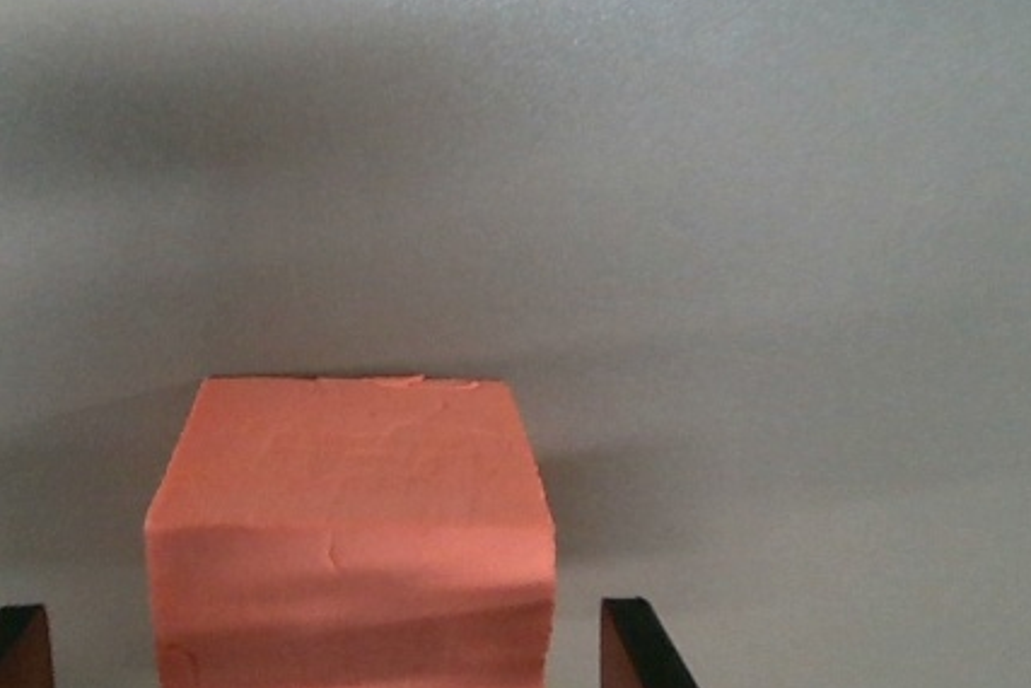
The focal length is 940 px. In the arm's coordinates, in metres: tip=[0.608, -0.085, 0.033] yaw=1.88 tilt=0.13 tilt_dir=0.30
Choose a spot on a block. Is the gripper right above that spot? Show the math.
Block: pixel (351, 626)
Spot straight below the gripper: (328, 621)
Gap right in the image ≈ 0.006 m
Gap up in the image ≈ 0.015 m
Image right, in the arm's axes = (cos(yaw), sin(yaw)) = (cos(1.88), sin(1.88)) = (-0.304, 0.953)
Image up, in the arm's axes = (-sin(yaw), cos(yaw)) = (-0.953, -0.304)
Move = gap right × image right + gap up × image up = 0.006 × (-0.304, 0.953) + 0.015 × (-0.953, -0.304) = (-0.016, 0.001) m
New position = tip + move = (0.608, -0.085) + (-0.016, 0.001) = (0.592, -0.084) m
Distance to move = √((-0.016)² + 0.001²) = 0.016 m
Lined up (within 0.02 m)? 0.016 < 0.02, so yes
